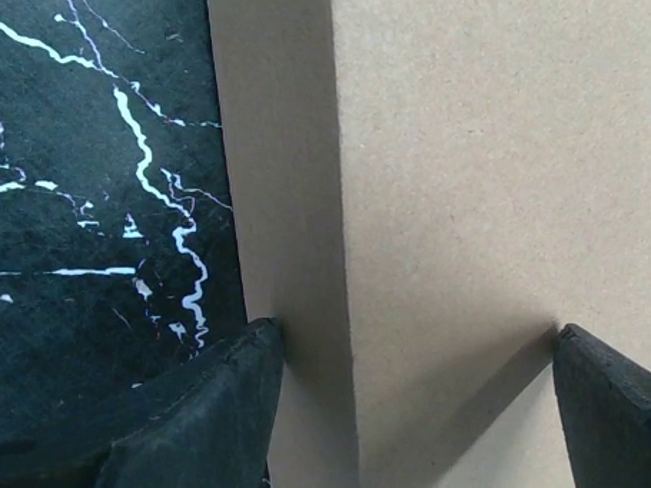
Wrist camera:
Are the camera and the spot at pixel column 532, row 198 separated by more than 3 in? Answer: Yep
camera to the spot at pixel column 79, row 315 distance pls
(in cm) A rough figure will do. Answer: Approximately 16 cm.
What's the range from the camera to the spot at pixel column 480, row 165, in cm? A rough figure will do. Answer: About 12 cm.
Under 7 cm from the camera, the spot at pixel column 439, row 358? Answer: Nope
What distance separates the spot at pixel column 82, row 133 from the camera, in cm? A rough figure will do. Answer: Its depth is about 14 cm.
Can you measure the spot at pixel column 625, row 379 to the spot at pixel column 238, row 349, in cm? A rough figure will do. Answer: 7 cm or so.
